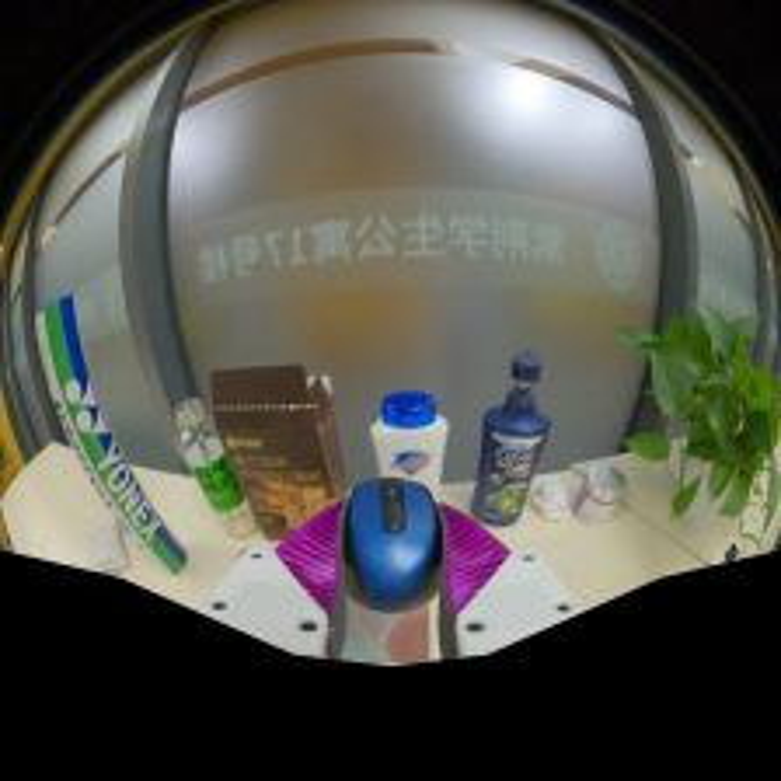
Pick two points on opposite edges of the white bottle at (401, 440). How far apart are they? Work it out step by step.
Real span ≈ 8.0 cm
Edge pixels: (369, 435), (445, 447)
Span in the image = √((445 - 369)² + (447 - 435)²) = 77 px
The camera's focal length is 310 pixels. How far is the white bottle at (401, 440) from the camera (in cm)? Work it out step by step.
Depth = focal length × real span / span in the image = 310 × 8.0 / 77 = 32.2 cm
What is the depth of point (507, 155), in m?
0.323
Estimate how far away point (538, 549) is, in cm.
33.2
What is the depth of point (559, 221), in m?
0.366
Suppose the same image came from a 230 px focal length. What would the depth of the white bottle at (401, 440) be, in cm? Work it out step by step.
Depth = focal length × real span / span in the image = 230 × 8.0 / 77 = 23.9 cm
